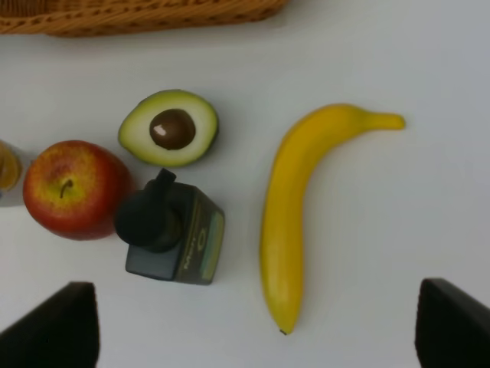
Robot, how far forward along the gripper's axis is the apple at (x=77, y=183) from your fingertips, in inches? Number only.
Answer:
9.1
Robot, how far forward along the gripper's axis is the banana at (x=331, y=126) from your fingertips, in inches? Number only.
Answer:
10.3
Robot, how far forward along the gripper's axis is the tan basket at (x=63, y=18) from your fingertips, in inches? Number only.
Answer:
12.4
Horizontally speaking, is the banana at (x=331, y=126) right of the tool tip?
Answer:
Yep
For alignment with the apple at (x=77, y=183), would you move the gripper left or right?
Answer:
left
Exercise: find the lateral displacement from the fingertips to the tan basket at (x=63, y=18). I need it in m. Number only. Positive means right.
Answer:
-0.155
